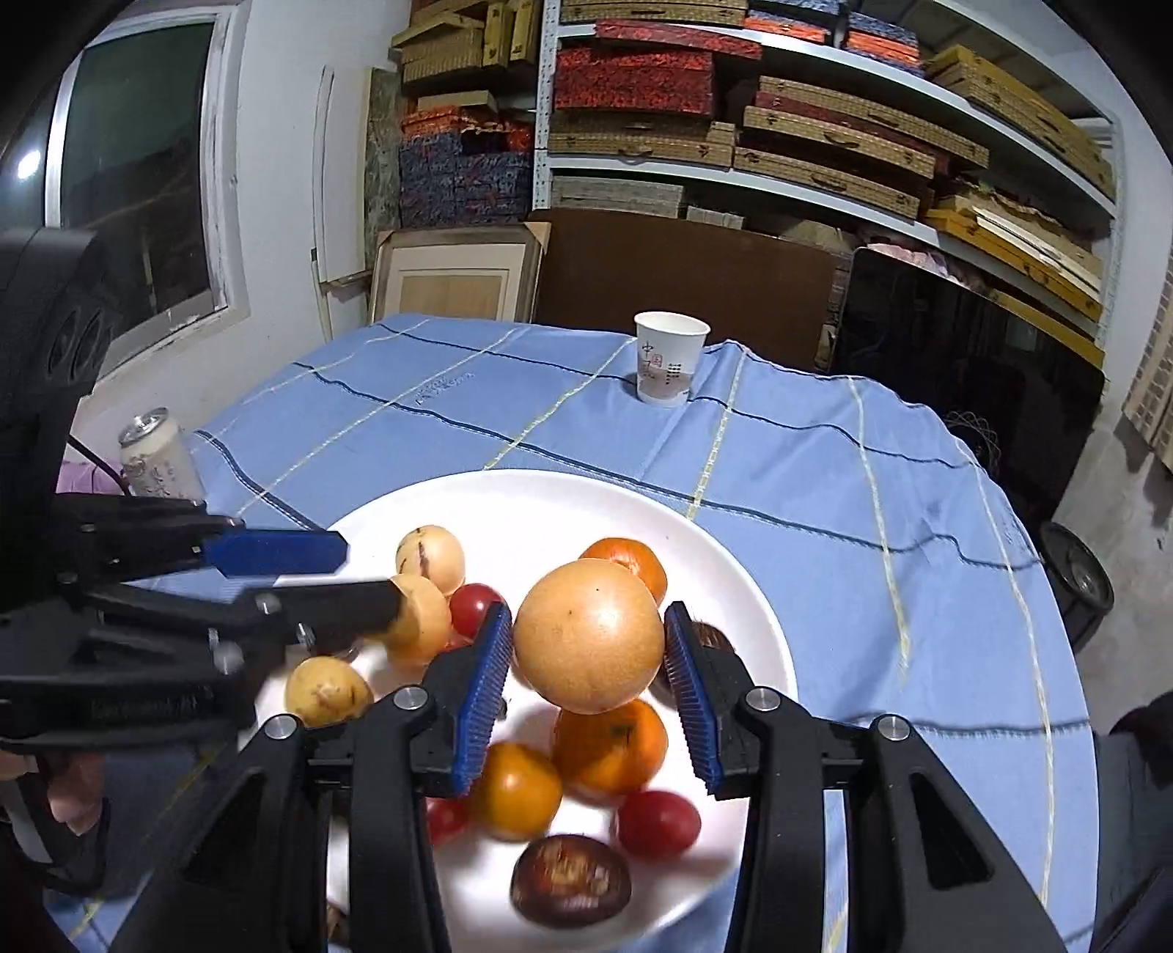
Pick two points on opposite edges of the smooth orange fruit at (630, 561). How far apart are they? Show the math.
Actual span ≈ 3.9 cm
Endpoints: (597, 541), (667, 584)
Span in the image = sqrt((667 - 597)^2 + (584 - 541)^2) = 82 px
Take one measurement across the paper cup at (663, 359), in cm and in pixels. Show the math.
Actual span ≈ 6.0 cm
Endpoints: (638, 359), (699, 359)
Span in the image = 699 - 638 = 61 px
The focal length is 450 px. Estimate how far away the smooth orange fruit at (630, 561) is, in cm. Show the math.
Depth = focal length * actual span / span in the image = 450 * 3.9 / 82 = 21.4 cm
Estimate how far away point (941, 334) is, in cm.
86.8
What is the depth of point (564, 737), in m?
0.15
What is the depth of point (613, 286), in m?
1.20
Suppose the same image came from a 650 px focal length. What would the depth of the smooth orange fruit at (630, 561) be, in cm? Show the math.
Depth = focal length * actual span / span in the image = 650 * 3.9 / 82 = 30.9 cm
